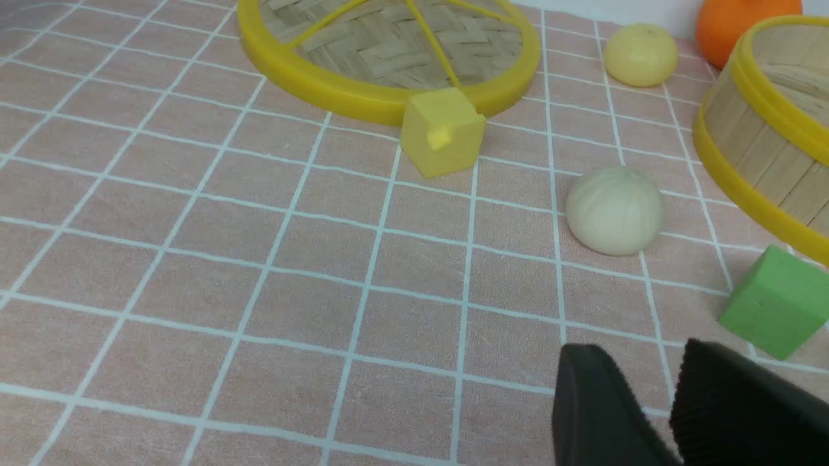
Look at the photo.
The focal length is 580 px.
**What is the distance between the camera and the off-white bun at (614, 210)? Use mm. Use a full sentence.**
The camera is separated from the off-white bun at (614, 210) by 319 mm.

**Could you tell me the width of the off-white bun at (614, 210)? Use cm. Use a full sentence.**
A grasp on the off-white bun at (614, 210) requires a jaw opening of about 5.2 cm.

